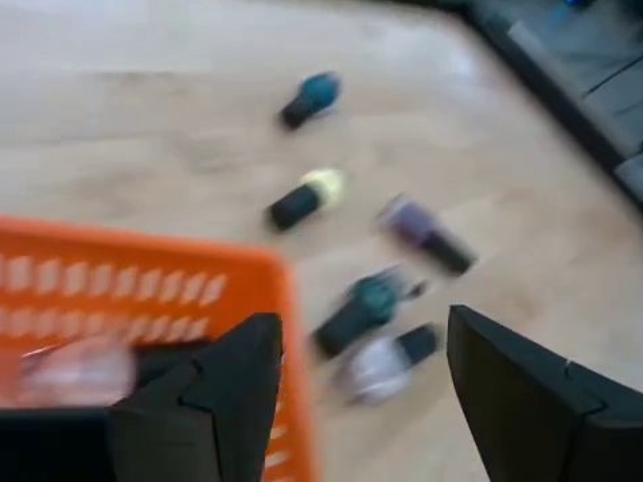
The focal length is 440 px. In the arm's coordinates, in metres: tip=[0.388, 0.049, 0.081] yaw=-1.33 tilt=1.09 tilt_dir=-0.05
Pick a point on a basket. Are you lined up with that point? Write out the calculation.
Basket: pixel (10, 284)
Spot straight below the gripper: (238, 414)
Offset right in the picture ≈ -0.085 m
Offset up in the picture ≈ 0.017 m
Picture right, in the arm's axes = (cos(yaw), sin(yaw)) = (cos(-1.33), sin(-1.33)) = (0.238, -0.971)
Picture up, in the arm's axes = (-sin(yaw), cos(yaw)) = (0.971, 0.238)
Move = offset right * picture right + offset up * picture up = -0.085 * (0.238, -0.971) + 0.017 * (0.971, 0.238) = (-0.004, 0.087) m
New position = tip + move = (0.388, 0.049) + (-0.004, 0.087) = (0.384, 0.136) m
Length of the move = sqrt((-0.004)^2 + 0.087^2) = 0.087 m
Lined up (within 0.02 m)? 0.087 >= 0.02, so no
